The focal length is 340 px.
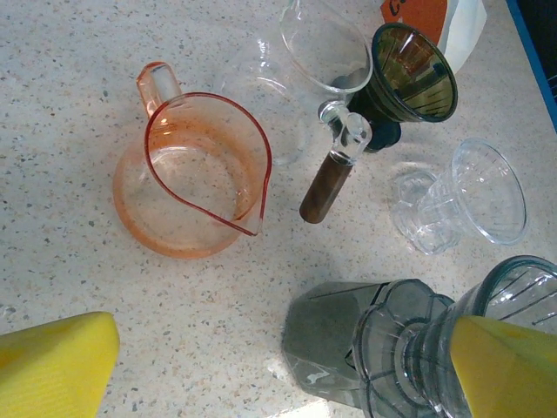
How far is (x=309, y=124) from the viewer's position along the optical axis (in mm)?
349

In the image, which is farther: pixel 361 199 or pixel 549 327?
pixel 361 199

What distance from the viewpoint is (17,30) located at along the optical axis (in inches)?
9.84

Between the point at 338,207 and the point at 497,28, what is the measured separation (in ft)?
1.777

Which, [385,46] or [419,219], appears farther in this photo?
[419,219]

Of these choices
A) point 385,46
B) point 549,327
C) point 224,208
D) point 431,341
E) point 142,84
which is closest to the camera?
point 431,341

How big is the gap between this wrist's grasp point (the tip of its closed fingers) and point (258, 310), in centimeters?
18.4

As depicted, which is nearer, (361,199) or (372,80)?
(372,80)

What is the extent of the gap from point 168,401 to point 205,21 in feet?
1.075

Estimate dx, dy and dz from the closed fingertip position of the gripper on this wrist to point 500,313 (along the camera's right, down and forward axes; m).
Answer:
(0.116, 0.022, 0.084)

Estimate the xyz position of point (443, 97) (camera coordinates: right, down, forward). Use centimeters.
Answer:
(16.6, -11.1, 33.8)

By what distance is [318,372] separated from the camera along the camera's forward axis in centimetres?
23.0

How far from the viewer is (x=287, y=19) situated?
0.229 meters

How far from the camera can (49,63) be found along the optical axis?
0.253 m

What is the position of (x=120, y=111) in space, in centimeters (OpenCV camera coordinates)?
(-12.5, -7.6, 26.6)

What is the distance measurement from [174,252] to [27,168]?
11.4 centimetres

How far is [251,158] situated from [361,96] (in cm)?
14.4

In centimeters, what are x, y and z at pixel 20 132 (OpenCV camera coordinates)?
(-17.9, -5.2, 23.2)

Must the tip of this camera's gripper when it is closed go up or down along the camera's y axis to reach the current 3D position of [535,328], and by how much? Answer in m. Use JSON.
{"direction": "down", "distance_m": 0.028}

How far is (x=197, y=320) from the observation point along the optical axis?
0.248 meters

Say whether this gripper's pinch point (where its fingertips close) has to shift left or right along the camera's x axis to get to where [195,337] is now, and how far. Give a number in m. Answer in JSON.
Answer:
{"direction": "left", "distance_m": 0.061}

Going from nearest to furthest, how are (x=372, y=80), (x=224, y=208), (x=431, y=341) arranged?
(x=431, y=341) < (x=224, y=208) < (x=372, y=80)

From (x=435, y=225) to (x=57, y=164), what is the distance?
0.359 m

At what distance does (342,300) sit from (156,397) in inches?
5.50

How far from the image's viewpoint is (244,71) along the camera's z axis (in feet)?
1.083

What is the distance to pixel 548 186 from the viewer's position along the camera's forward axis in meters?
0.527

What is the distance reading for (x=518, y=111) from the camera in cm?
55.4
